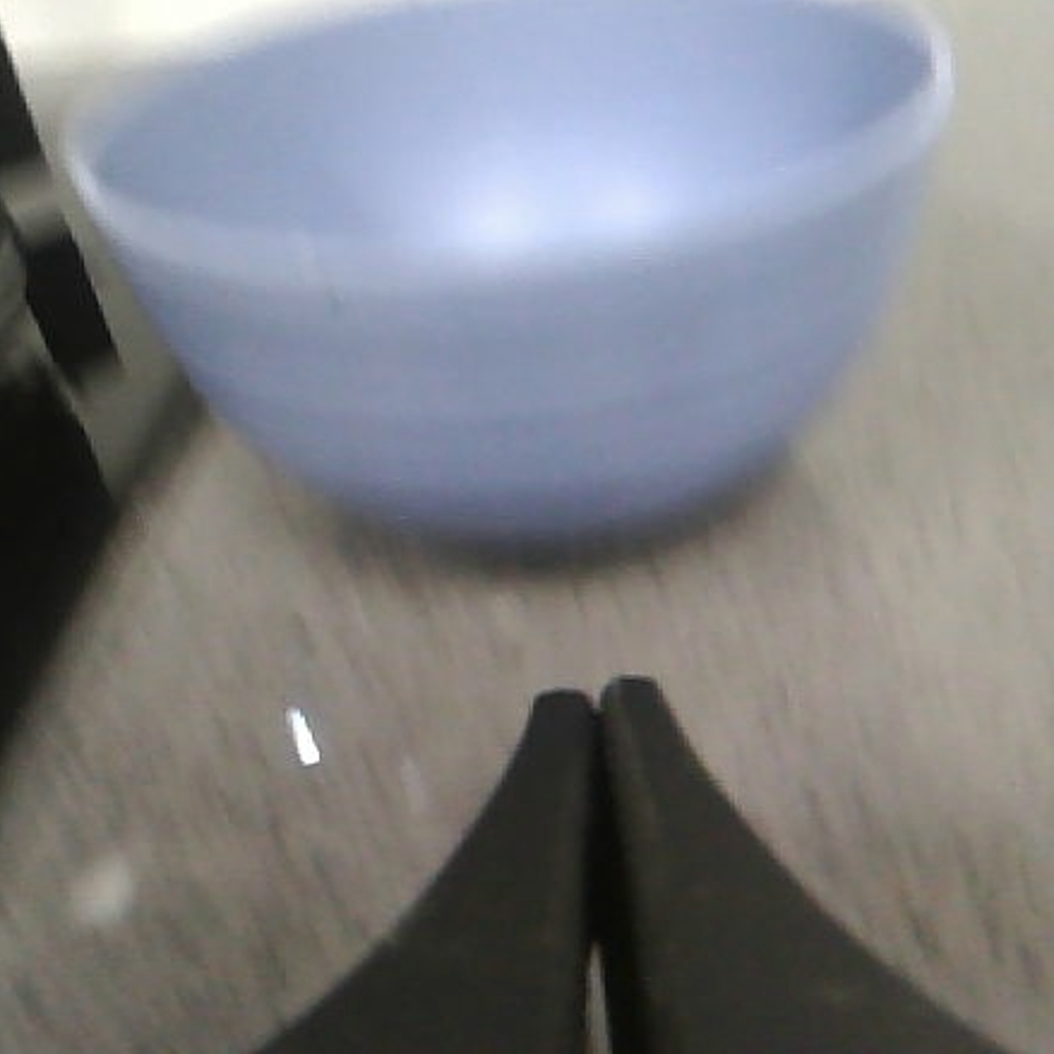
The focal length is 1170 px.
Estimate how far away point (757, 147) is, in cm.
25.3
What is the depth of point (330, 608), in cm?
21.2
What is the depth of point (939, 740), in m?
0.176
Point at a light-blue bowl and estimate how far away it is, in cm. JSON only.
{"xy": [675, 250], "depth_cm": 14.4}
